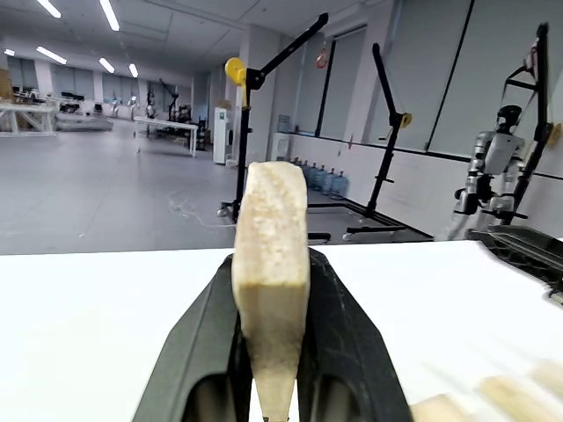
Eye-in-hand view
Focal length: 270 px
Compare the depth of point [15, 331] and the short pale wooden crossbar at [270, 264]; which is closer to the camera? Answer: short pale wooden crossbar at [270, 264]
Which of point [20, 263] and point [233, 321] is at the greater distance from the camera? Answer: point [20, 263]
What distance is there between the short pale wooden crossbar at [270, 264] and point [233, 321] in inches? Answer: 0.7
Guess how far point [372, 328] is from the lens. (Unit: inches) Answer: 2.4
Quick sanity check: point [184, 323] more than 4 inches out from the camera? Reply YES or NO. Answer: NO
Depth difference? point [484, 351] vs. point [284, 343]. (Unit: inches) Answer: 12.1
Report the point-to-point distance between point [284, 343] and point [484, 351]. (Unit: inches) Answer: 17.2
